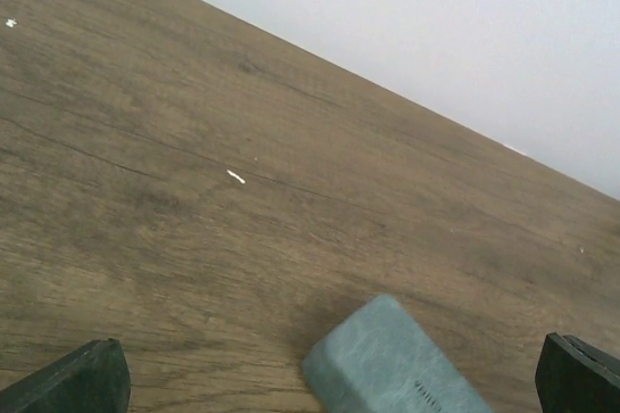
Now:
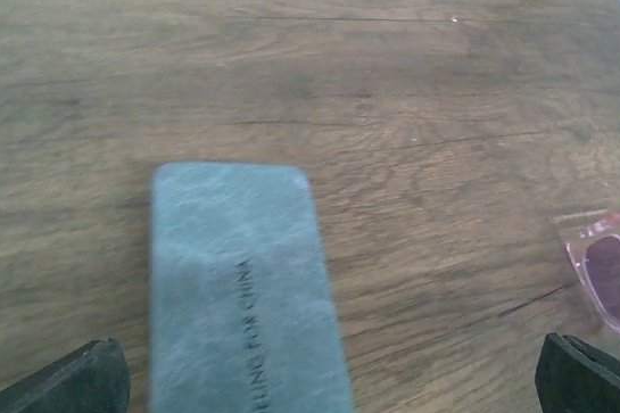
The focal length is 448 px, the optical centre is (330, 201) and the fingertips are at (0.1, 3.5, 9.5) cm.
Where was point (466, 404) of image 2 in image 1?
out of view
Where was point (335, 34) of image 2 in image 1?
[511, 234]
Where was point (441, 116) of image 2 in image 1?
[576, 314]
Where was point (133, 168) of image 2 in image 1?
[412, 276]
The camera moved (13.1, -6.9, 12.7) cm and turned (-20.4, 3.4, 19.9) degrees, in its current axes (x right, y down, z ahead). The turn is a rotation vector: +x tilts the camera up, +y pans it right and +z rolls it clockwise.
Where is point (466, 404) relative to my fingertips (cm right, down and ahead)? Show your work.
Match in image 1: out of view, so can't triangulate
Depth by eye ≈ 20.4 cm
Right of the camera = (x − centre x) × depth ÷ focal length = (466 − 330) × 20.4 ÷ 448 = 6.2 cm
Down from the camera = (y − centre y) × depth ÷ focal length = (404 − 201) × 20.4 ÷ 448 = 9.2 cm
Offset = (right, down, depth) − fingertips = (6.2, 9.2, 20.4) − (0.1, 3.5, 9.5) = (6.1, 5.7, 10.9) cm
Is that point where the fingertips would close? no
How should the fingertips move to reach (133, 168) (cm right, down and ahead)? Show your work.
Match in image 1: (412, 276)
Lens distortion: small
With the camera's turn undone = (412, 276) rotated by (20.4, -3.4, -19.9) degrees = (379, 90)
Parallax in x = 379 − 133 = 246 px
Pixels from centre = 379 − 330 = 49 px
Depth = (focal length × move right − pixels from centre × move ahead) ÷ parallax = (448 × 13.1 − 49 × 12.7) ÷ 246 = (5868.8 − 622.3) ÷ 246 = 5246.5 ÷ 246 = 21.3 cm
Right of the camera = (x − centre x) × depth ÷ focal length = (133 − 330) × 21.3 ÷ 448 = -9.4 cm
Down from the camera = (y − centre y) × depth ÷ focal length = (168 − 201) × 21.3 ÷ 448 = -1.6 cm
Offset = (right, down, depth) − fingertips = (-9.4, -1.6, 21.3) − (0.1, 3.5, 9.5) = (-9.5, -5.1, 11.8) cm
Is that point where the fingertips would close? no
